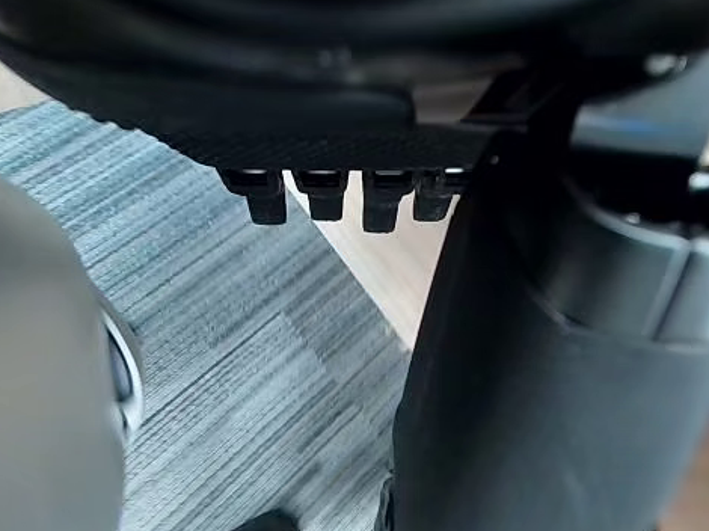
In this image, the depth of the point at (267,144) is roughly 7.0 cm.
The distance of the point at (3,44) from the point at (162,379) is about 56.4 cm.
The vector from the point at (86,190) to the point at (267,144) has a length of 58.0 cm.
